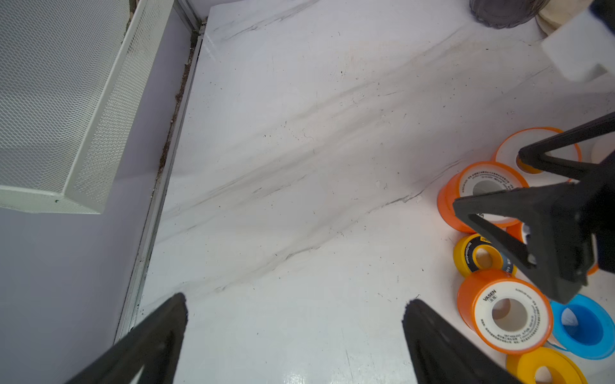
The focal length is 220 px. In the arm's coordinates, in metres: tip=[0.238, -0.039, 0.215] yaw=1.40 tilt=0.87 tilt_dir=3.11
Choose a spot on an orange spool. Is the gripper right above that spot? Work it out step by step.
Orange spool: at (503, 307)
Spot straight below the gripper: (329, 292)
Error right in the picture ≈ 0.185 m
Error up in the picture ≈ -0.013 m
Picture right, in the arm's axes = (cos(yaw), sin(yaw)) = (cos(1.40), sin(1.40)) = (0.170, 0.985)
Picture up, in the arm's axes = (-sin(yaw), cos(yaw)) = (-0.985, 0.170)
Move = error right × picture right + error up × picture up = 0.185 × (0.170, 0.985) + (-0.013) × (-0.985, 0.170) = (0.044, 0.180) m
Target = tip + move = (0.238, -0.039) + (0.044, 0.180) = (0.282, 0.141) m
Distance to move = √(0.044² + 0.180²) = 0.185 m
Lined up (within 0.02 m)? 0.185 ≥ 0.02, so no
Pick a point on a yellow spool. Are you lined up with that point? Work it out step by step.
Yellow spool: at (477, 255)
Spot straight below the gripper: (329, 292)
Error right in the picture ≈ 0.174 m
Error up in the picture ≈ 0.037 m
Picture right, in the arm's axes = (cos(yaw), sin(yaw)) = (cos(1.40), sin(1.40)) = (0.170, 0.985)
Picture up, in the arm's axes = (-sin(yaw), cos(yaw)) = (-0.985, 0.170)
Move = error right × picture right + error up × picture up = 0.174 × (0.170, 0.985) + 0.037 × (-0.985, 0.170) = (-0.007, 0.178) m
Target = tip + move = (0.238, -0.039) + (-0.007, 0.178) = (0.231, 0.139) m
Distance to move = √((-0.007)² + 0.178²) = 0.178 m
Lined up (within 0.02 m)? 0.178 ≥ 0.02, so no
